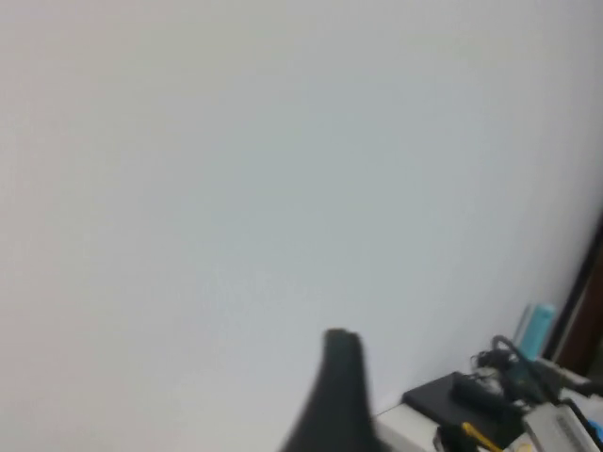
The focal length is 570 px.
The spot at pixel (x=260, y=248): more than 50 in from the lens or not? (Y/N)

N

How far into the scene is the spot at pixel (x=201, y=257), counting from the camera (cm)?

~62.2 cm

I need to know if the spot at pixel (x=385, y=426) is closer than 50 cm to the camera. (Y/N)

N

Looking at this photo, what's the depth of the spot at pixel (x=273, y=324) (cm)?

~75.5 cm

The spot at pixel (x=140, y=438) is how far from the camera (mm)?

~648 mm

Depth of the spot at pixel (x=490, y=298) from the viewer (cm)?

~130.9 cm

